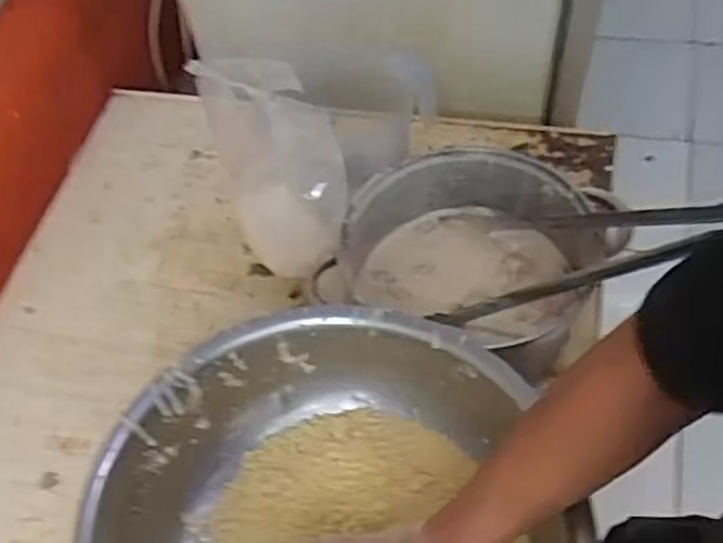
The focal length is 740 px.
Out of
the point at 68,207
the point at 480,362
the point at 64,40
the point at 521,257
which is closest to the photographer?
the point at 480,362

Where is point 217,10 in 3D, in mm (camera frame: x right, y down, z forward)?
(-198, -347, 1055)

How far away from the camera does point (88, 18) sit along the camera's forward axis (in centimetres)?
108.4

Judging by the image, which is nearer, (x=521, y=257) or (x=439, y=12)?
(x=521, y=257)

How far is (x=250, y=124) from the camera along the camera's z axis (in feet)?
2.278

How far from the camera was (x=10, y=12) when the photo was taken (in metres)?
1.017

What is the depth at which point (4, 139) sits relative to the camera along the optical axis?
1021 mm

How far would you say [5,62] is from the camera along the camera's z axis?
1.023 m

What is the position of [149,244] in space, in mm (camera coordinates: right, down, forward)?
(-255, -29, 888)

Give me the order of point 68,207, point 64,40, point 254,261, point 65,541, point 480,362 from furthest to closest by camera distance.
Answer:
1. point 64,40
2. point 68,207
3. point 254,261
4. point 65,541
5. point 480,362

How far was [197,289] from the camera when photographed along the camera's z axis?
842mm

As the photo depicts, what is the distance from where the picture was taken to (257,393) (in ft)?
2.241

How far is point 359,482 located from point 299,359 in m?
0.126

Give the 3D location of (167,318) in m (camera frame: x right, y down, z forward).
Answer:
(-0.219, 0.055, 0.825)

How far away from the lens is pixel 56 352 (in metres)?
0.806

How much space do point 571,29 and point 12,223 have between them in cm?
78.9

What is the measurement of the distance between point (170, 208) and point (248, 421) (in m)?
0.351

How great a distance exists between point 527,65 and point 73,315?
67.3 cm

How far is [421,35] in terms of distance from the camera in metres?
1.003

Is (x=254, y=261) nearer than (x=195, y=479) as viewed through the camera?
No

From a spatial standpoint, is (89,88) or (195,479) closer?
(195,479)

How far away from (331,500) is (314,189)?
281 millimetres

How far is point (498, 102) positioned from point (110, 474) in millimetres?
759
